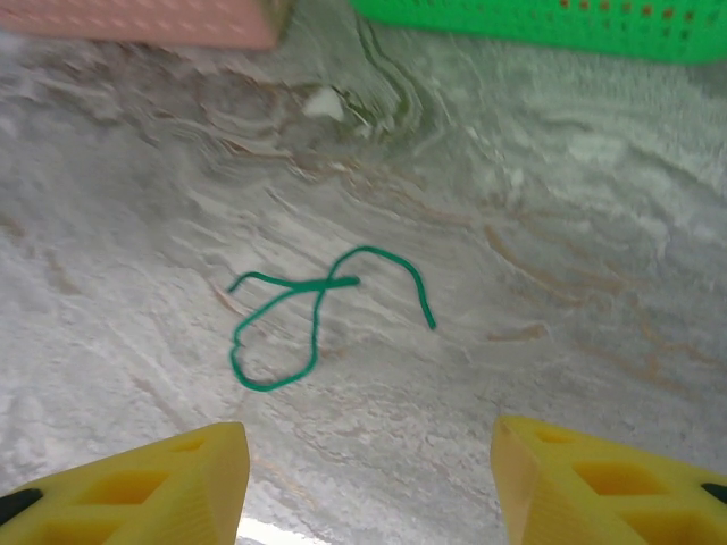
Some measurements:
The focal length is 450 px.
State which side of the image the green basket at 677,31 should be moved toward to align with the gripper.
Left
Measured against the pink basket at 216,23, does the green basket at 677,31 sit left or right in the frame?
Right
